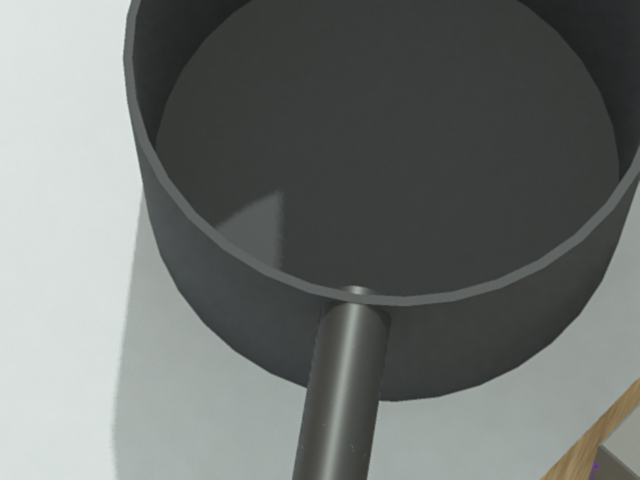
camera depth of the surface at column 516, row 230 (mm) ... 1005
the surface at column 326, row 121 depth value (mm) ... 1020
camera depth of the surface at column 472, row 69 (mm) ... 1028
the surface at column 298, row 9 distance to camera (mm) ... 1037
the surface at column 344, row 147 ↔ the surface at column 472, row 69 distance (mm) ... 53
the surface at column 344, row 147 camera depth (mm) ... 1017
